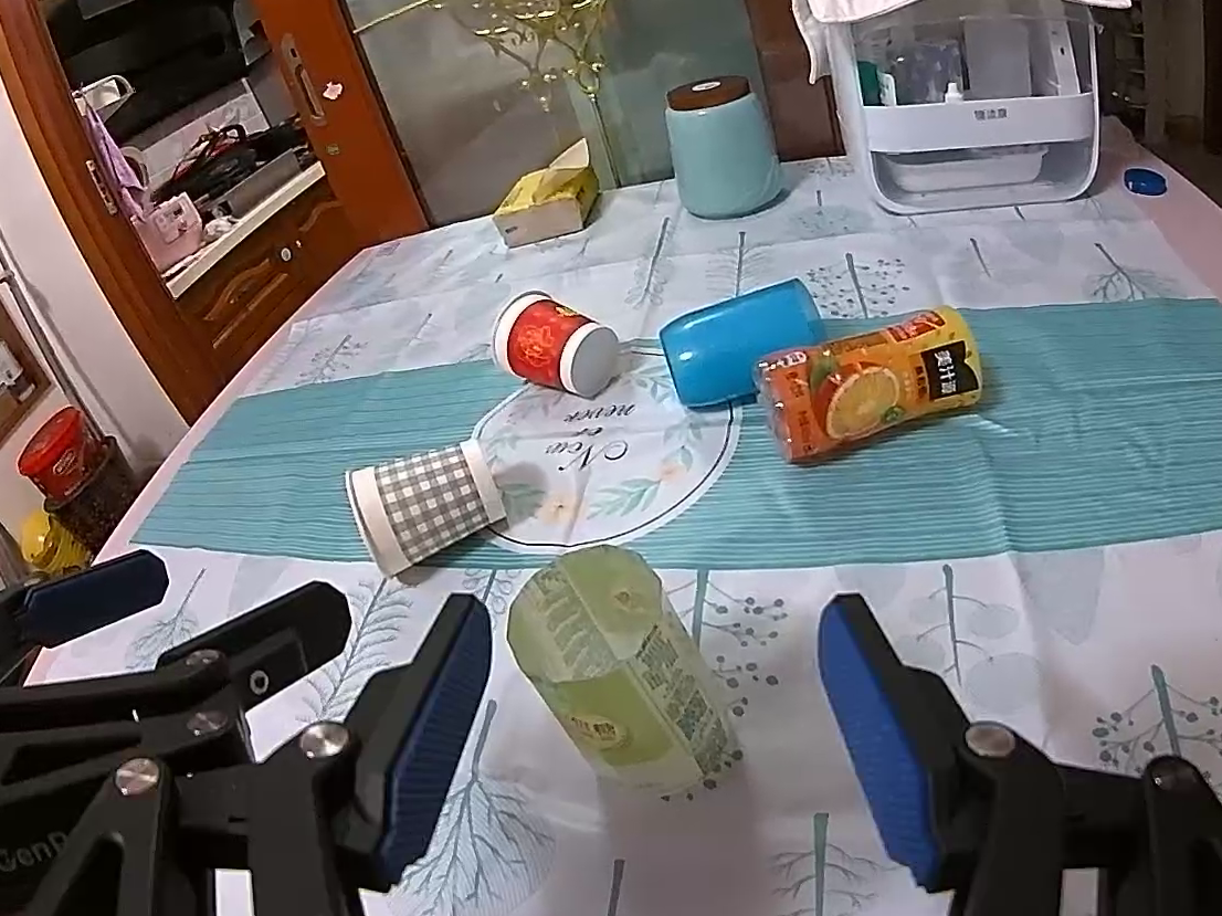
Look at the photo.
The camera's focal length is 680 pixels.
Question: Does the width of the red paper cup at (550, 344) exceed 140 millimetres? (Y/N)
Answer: N

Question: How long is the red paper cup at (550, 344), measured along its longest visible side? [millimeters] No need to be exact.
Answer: 97 millimetres

